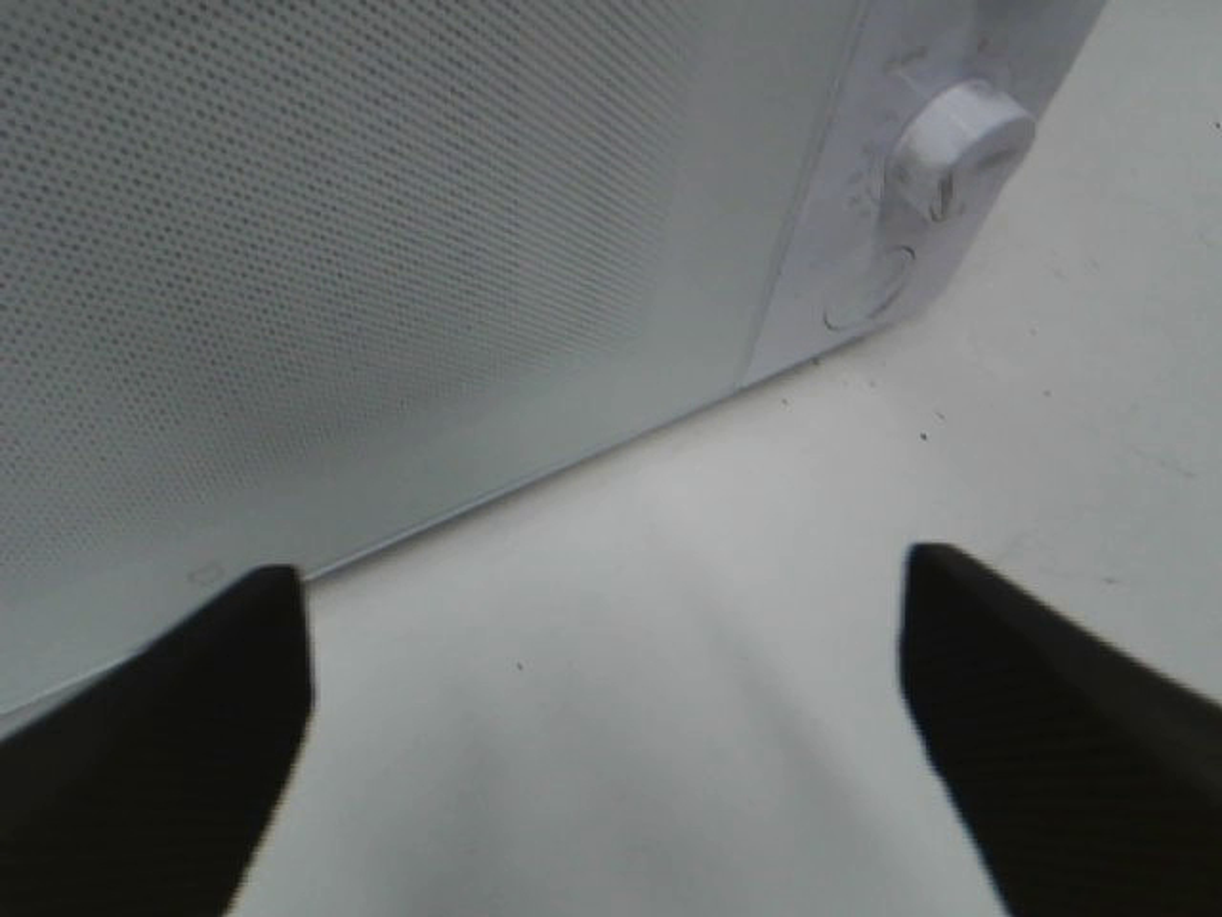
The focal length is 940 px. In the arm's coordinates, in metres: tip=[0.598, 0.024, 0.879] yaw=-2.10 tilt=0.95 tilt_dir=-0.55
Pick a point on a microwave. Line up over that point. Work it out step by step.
Microwave: at (358, 262)
Going straight down, the gripper lands at: (571, 866)
Gap right in the image ≈ -0.049 m
Gap up in the image ≈ 0.090 m
Image right, in the arm's axes = (cos(yaw), sin(yaw)) = (cos(-2.10), sin(-2.10)) = (-0.505, -0.863)
Image up, in the arm's axes = (-sin(yaw), cos(yaw)) = (0.863, -0.505)
Move = gap right × image right + gap up × image up = -0.049 × (-0.505, -0.863) + 0.090 × (0.863, -0.505) = (0.102, -0.003) m
New position = tip + move = (0.598, 0.024) + (0.102, -0.003) = (0.700, 0.021) m
Distance to move = √(0.102² + (-0.003)²) = 0.102 m
Lined up to begin with (within 0.02 m)? 0.102 ≥ 0.02, so no
